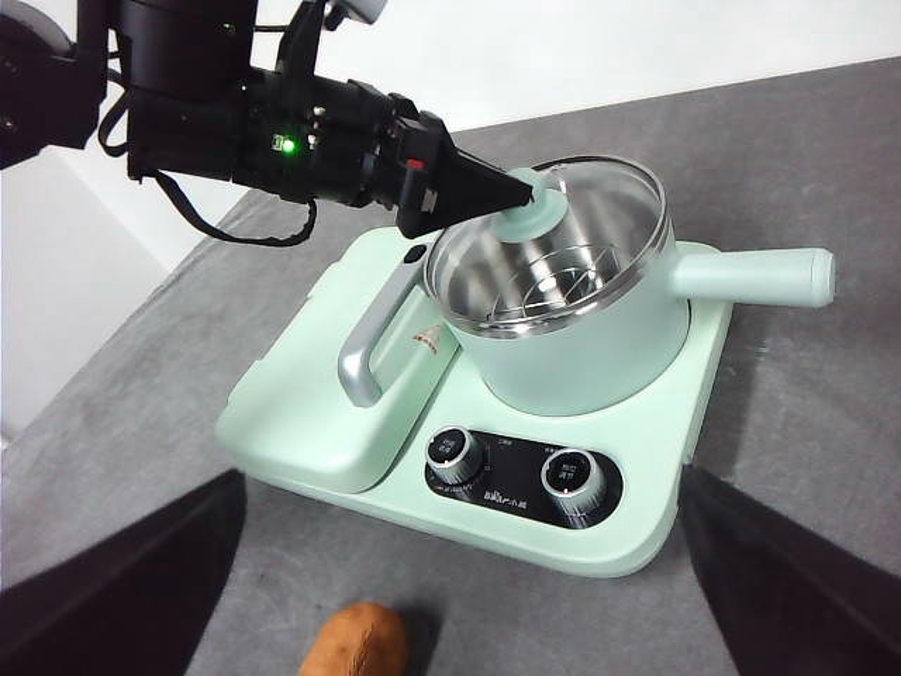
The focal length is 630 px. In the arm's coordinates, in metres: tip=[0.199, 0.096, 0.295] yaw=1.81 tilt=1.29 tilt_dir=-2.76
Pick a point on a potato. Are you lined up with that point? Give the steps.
Potato: at (361, 642)
Spot straight below the gripper: below the picture
Gap right in the picture ≈ -0.170 m
Gap up in the picture ≈ 0.098 m
Picture right, in the arm's axes = (cos(yaw), sin(yaw)) = (cos(1.81), sin(1.81)) = (-0.237, 0.972)
Picture up, in the arm's axes = (-sin(yaw), cos(yaw)) = (-0.972, -0.237)
Move = gap right · picture right + gap up · picture up = -0.170 · (-0.237, 0.972) + 0.098 · (-0.972, -0.237) = (-0.055, -0.188) m
Target = tip + move = (0.199, 0.096) + (-0.055, -0.188) = (0.144, -0.092) m
Distance to move = √((-0.055)² + (-0.188)²) = 0.196 m
Lined up (within 0.02 m)? 0.196 ≥ 0.02, so no
